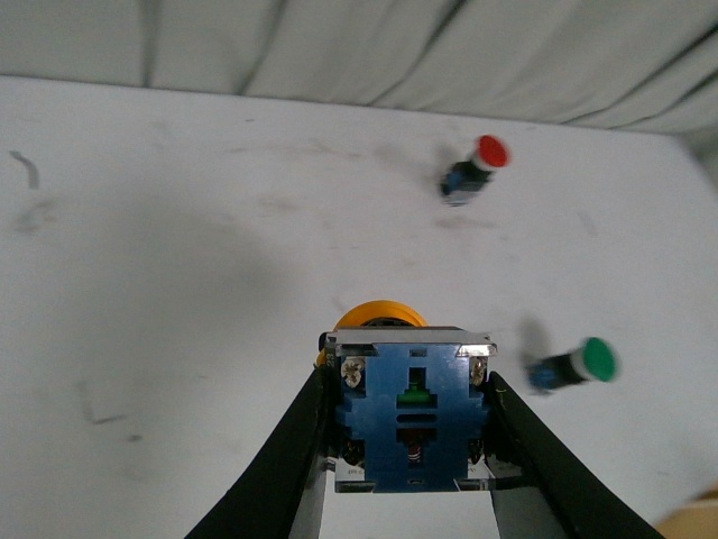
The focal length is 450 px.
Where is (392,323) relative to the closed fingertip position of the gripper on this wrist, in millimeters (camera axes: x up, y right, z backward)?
(8, 0, -20)

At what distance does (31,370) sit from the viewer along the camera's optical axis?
0.877ft

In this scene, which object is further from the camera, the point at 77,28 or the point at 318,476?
the point at 77,28

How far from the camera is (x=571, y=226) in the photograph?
1.789 ft

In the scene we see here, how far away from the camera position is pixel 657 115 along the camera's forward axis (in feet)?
2.137

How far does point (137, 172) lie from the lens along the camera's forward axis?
350 millimetres

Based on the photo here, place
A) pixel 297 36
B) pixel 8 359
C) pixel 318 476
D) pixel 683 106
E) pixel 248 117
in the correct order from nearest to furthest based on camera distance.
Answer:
pixel 318 476, pixel 8 359, pixel 297 36, pixel 248 117, pixel 683 106

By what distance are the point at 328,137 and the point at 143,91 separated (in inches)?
6.68

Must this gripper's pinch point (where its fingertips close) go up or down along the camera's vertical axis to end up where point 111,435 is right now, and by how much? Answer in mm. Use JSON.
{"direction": "down", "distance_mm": 75}

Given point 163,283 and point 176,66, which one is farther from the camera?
point 176,66

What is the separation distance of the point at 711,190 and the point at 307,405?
923 millimetres

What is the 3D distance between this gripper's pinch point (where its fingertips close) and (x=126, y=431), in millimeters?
241

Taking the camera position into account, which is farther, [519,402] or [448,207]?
[448,207]

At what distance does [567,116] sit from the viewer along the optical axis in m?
0.595

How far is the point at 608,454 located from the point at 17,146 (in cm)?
55.6

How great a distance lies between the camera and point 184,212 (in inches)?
13.84

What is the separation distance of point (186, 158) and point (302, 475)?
358 millimetres

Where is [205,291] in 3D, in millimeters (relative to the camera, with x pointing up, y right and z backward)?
(-11, -114, -332)

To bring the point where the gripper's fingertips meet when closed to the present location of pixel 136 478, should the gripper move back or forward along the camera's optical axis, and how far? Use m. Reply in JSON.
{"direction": "forward", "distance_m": 0.163}

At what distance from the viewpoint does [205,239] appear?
350 millimetres

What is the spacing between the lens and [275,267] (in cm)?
36.3

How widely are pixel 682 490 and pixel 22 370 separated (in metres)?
0.566

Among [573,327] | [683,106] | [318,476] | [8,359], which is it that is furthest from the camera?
[683,106]

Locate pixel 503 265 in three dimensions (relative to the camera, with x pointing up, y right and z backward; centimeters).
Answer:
(1.1, 15.2, -47.0)

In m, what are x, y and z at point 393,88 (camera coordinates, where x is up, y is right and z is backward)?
(0.192, 0.035, -0.456)

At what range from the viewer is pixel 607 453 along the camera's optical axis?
415 millimetres

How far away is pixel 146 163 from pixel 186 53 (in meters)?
0.093
